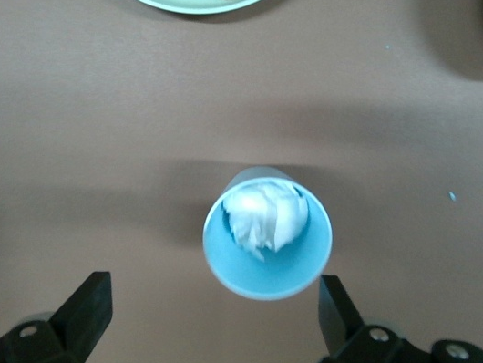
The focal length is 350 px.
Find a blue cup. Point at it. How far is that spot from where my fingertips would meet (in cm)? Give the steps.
Where the fingertips would meet: at (215, 293), depth ≈ 16.4 cm
Blue cup: at (288, 270), depth ≈ 24.1 cm
Forward = object depth − fingertip depth = 24.1 − 16.4 = 7.7 cm
Right of the fingertips ≈ 4.5 cm
Down from the fingertips ≈ 1.3 cm
Distance = √(forward² + right² + down²) = √(7.7² + 4.5² + 1.3²) = 9.0 cm
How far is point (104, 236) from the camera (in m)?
0.300
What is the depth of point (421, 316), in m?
0.311
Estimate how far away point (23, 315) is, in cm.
31.5
